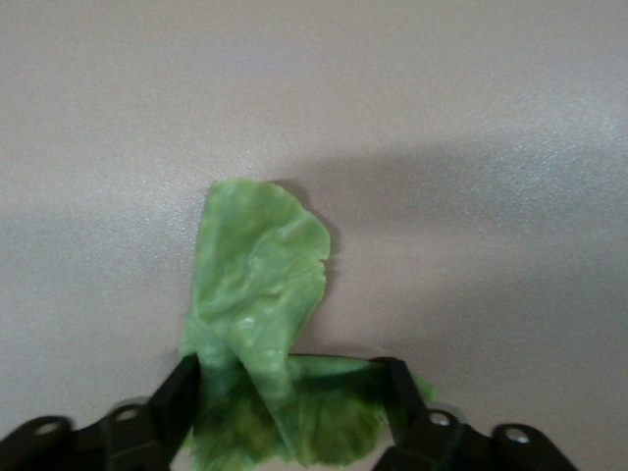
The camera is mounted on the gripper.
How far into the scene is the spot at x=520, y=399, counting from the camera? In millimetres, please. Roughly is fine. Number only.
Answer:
148
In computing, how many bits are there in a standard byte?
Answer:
Eight bits
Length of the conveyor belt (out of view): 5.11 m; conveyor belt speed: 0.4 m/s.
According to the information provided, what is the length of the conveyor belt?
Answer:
5.11 m
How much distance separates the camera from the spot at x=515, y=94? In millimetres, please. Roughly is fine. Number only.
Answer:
138
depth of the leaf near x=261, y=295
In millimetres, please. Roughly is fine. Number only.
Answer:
132
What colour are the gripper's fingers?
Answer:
Black
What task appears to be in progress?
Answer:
Grasping or handling a leafy item
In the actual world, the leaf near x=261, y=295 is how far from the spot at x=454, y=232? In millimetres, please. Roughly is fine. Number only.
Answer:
76
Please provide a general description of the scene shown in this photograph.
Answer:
A crumpled, leafy green item resembling a piece of lettuce or cabbage is positioned between two black gripper fingers at the bottom of the view. Behind it is a plain, greyish surface with soft reflections and shadows.
